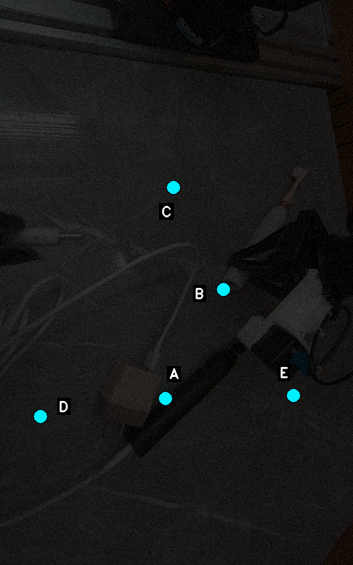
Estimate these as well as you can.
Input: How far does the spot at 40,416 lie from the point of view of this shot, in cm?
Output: 26.0cm.
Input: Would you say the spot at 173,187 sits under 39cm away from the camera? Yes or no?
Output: Yes.
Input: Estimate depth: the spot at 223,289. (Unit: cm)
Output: 35.8cm.
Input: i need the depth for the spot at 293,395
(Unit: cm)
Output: 43.8cm.
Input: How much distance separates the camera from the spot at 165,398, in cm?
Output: 31.7cm.
